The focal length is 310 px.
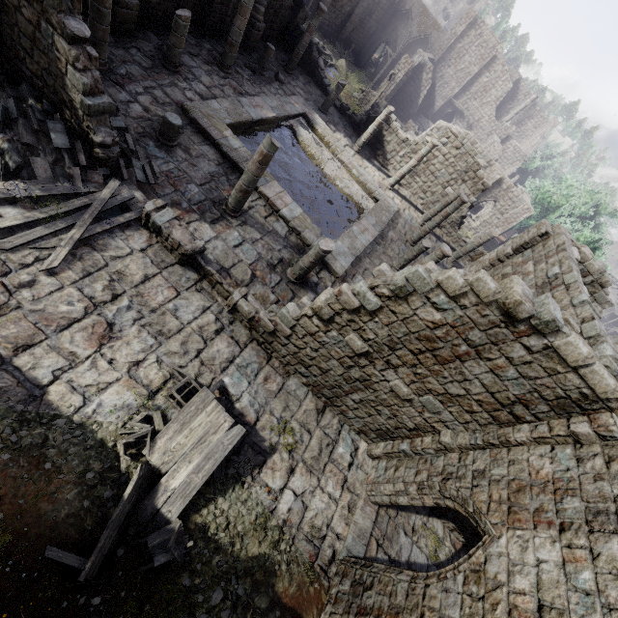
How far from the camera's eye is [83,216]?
8203 mm

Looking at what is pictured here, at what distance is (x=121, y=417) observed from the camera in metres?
6.96

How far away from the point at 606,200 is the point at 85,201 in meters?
60.8

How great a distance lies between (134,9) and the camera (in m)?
12.3

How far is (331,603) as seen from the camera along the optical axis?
24.4 feet

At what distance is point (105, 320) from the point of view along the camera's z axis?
7.63 meters

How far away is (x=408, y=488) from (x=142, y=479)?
6.51 metres

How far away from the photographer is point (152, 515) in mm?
6352

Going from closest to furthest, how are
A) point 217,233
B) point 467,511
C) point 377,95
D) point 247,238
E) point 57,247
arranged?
point 467,511 → point 57,247 → point 217,233 → point 247,238 → point 377,95

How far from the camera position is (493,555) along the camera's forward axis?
5.67m

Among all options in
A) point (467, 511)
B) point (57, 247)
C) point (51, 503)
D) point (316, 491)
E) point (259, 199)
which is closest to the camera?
point (51, 503)

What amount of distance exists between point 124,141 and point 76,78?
7.87ft

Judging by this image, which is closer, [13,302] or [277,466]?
[13,302]

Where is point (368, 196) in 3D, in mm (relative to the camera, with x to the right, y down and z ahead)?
(3820, -7236, 19875)

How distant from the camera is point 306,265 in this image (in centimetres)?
1130

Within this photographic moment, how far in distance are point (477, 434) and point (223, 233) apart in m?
9.89

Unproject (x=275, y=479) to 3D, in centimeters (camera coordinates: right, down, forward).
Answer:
(-90, 458, 830)

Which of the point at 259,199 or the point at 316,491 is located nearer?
the point at 316,491

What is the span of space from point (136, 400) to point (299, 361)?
4.46 metres

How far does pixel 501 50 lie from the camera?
39781 mm

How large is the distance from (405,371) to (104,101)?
10.5m

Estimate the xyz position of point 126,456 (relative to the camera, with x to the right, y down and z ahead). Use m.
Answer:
(-3.82, 3.07, 6.45)

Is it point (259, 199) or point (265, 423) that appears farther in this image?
point (259, 199)
